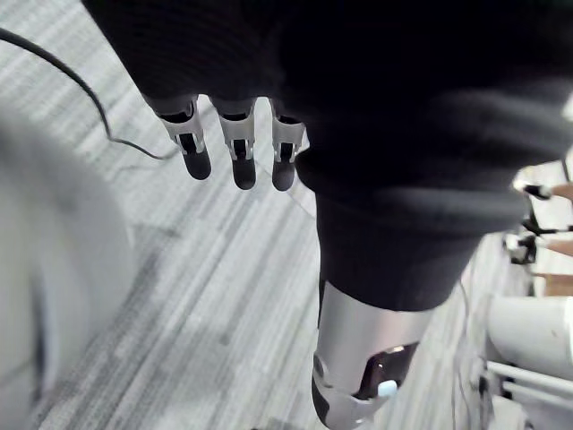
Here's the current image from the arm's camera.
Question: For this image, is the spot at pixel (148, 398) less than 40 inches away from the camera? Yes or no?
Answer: Yes.

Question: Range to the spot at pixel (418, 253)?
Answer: Its depth is about 2.1 inches.

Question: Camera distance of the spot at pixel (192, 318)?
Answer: It's roughly 24.1 inches from the lens.

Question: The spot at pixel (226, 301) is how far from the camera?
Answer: Estimated at 26.2 inches.

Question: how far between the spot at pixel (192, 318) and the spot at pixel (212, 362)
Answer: That's roughly 4.8 inches.

